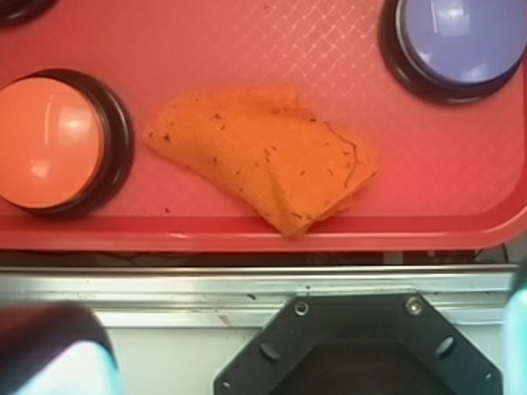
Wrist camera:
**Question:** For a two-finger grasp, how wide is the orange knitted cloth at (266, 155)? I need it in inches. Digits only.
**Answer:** 2.7

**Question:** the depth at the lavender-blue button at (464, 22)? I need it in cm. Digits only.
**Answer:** 28.3

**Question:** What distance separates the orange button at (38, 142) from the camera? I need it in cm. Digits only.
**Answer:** 27.1

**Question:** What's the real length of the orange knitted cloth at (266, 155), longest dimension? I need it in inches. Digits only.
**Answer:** 4.2

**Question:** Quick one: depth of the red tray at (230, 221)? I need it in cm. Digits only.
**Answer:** 30.3

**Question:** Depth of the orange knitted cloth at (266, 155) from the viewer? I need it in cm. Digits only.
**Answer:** 27.2

